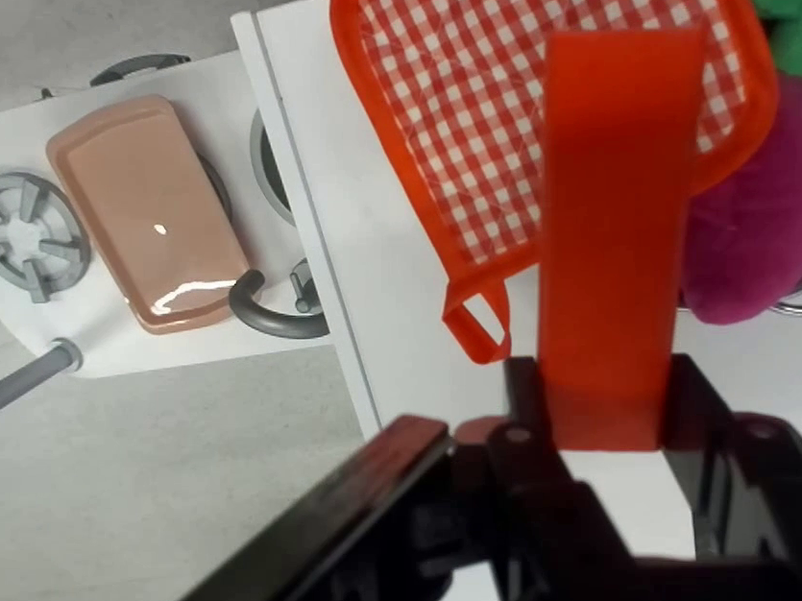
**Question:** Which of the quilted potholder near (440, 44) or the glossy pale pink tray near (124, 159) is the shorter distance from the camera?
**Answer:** The quilted potholder.

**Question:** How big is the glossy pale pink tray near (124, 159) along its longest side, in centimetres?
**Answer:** Roughly 22 centimetres.

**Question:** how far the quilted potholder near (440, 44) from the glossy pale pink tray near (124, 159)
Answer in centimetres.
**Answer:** Roughly 58 centimetres.

